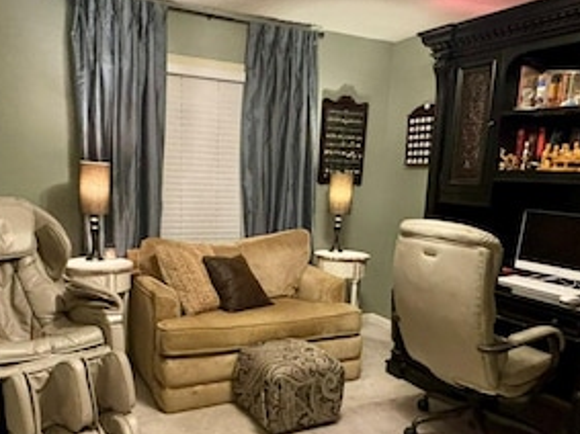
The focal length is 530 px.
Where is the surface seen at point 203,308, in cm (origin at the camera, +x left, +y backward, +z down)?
(53, -315, 57)

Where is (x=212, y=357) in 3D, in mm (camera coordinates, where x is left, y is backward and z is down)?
(443, -2872, 796)

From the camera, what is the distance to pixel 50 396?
2.09 meters

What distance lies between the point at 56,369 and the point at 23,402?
171mm

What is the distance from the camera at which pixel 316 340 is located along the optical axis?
324cm

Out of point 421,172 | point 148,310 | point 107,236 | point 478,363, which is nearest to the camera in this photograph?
point 478,363

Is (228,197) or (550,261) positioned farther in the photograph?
(228,197)

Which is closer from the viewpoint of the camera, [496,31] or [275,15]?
[496,31]

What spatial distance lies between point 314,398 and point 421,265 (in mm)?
898

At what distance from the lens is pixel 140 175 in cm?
355

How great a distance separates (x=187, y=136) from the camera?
380 cm

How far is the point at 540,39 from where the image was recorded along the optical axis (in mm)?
2817

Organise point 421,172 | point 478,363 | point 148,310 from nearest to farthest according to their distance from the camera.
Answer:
1. point 478,363
2. point 148,310
3. point 421,172

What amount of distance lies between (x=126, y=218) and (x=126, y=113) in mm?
675

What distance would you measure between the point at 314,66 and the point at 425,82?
861mm

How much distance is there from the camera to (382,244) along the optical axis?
449 centimetres

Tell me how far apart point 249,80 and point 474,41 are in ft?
5.01

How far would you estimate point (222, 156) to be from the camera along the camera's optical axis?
393 cm

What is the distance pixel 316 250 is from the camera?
14.2 feet

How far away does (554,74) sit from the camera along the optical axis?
2.89 m

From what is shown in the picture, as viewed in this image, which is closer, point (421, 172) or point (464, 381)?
point (464, 381)

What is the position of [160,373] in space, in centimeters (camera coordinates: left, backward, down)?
(71, -279, 87)

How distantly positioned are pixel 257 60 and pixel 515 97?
1.76 meters
